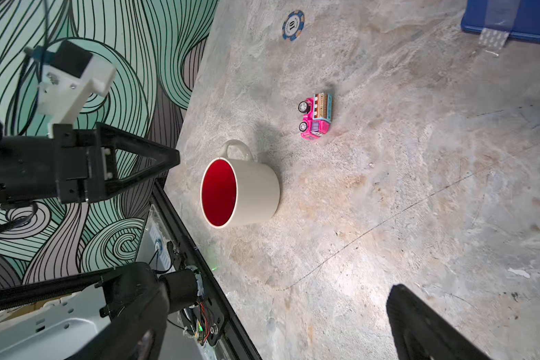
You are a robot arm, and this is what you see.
If a waterline drawn on the image rose steadily from its bottom edge, which of the mug or the pink plastic toy vehicle would it reach last? The pink plastic toy vehicle
If pixel rows were numbered from the bottom of the photo upward, which of the pink plastic toy vehicle or the mug would sit on a higher-numbered row? The pink plastic toy vehicle
